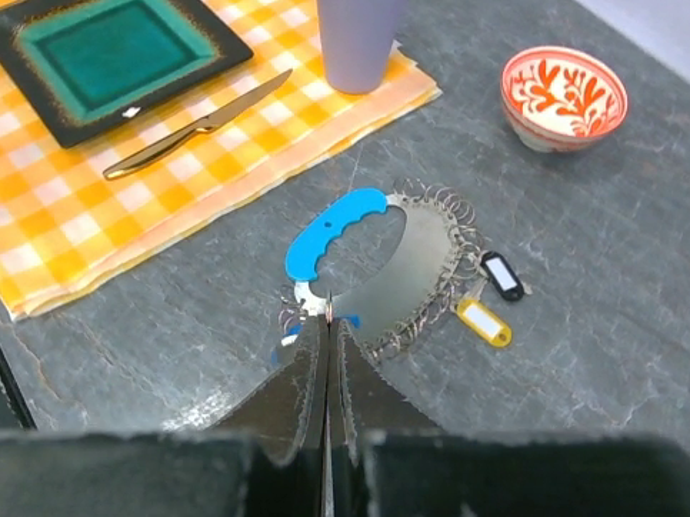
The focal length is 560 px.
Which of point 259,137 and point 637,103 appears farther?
point 637,103

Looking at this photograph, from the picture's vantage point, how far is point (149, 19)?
581 mm

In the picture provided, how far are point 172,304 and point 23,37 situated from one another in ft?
1.13

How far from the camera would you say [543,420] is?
41.2cm

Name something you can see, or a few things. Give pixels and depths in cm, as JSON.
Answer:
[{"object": "knife", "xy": [200, 126], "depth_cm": 52.7}, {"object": "square teal plate", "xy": [112, 47], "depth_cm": 55.8}]

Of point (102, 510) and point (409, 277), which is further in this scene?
point (409, 277)

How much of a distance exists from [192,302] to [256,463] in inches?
16.56

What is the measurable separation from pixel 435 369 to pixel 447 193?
6.61 inches

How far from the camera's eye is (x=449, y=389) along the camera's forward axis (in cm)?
42.0

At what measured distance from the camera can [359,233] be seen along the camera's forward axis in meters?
0.48

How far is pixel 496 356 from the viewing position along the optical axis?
1.427 feet

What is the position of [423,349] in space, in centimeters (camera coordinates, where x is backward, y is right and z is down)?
(-43.5, 6.1, 7.0)

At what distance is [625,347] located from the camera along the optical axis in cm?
44.5

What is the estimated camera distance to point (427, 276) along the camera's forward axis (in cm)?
46.6

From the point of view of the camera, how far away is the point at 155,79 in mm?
541

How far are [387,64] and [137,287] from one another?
13.32 inches

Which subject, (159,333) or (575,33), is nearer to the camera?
(159,333)

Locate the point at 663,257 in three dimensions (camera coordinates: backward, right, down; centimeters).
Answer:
(-48.9, 27.9, -0.1)
